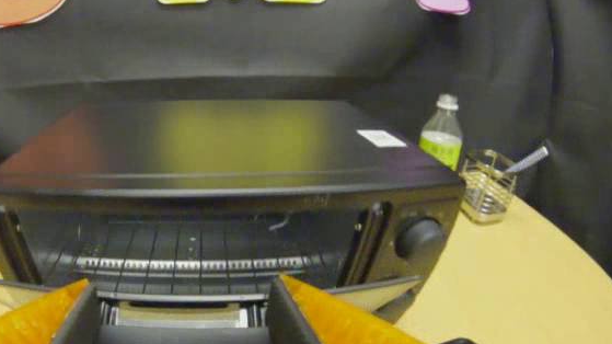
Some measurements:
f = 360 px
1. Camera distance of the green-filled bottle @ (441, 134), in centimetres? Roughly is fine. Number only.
45
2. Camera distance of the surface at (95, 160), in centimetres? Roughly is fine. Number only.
20
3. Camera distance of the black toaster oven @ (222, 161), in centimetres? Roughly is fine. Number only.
22
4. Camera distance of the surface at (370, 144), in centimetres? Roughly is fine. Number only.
27
